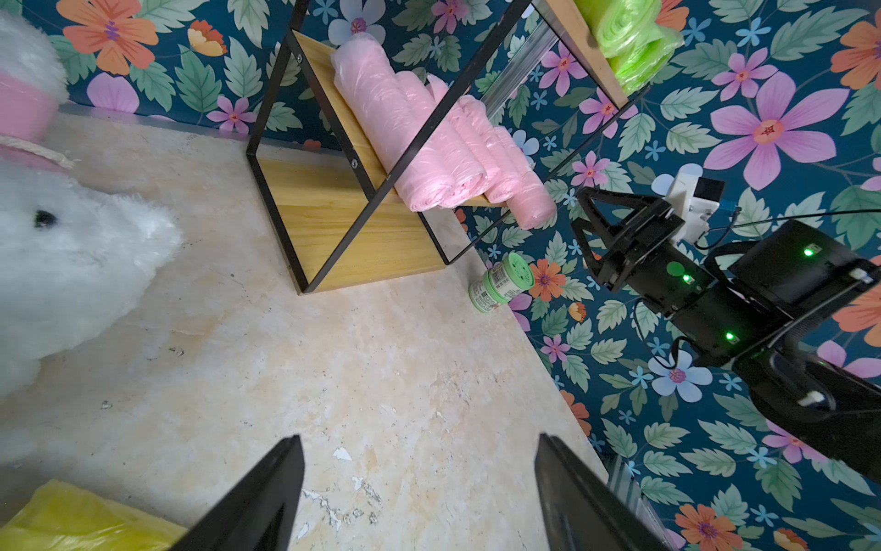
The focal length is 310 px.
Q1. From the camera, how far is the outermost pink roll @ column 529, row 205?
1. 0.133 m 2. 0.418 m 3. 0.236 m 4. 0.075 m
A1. 2

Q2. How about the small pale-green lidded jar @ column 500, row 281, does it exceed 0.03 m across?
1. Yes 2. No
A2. 1

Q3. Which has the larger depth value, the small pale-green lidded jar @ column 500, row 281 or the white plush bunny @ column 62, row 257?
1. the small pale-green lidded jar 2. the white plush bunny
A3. 1

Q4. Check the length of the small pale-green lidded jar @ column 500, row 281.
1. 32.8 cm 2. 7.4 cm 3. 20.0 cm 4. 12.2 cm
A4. 4

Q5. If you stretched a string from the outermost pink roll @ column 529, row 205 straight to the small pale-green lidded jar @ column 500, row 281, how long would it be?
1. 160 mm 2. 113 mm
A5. 1

